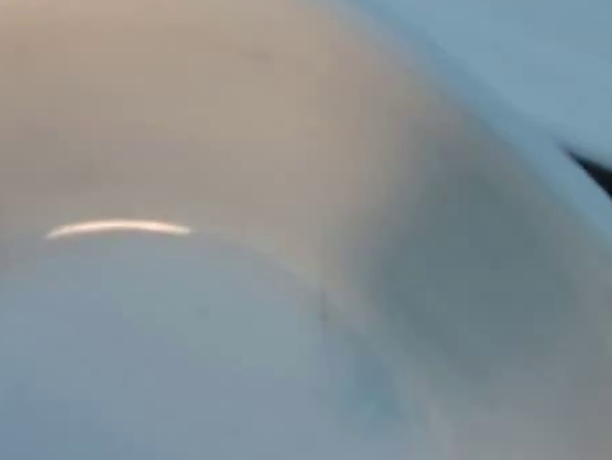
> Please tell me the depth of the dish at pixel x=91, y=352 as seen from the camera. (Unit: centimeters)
13.2 cm
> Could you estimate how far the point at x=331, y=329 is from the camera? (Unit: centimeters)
13.0 cm
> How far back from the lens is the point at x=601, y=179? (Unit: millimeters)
137 mm
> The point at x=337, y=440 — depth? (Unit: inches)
5.2 in
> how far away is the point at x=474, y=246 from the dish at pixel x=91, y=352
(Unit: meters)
0.042 m
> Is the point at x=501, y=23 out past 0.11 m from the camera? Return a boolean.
true
